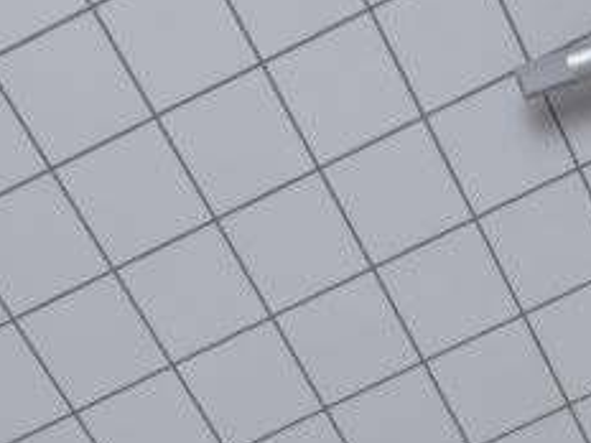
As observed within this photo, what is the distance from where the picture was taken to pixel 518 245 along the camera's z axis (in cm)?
22.1

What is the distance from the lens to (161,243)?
229 mm

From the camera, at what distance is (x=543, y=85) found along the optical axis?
0.196 meters

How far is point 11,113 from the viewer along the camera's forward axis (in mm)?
224

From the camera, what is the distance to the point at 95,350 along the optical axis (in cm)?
23.6
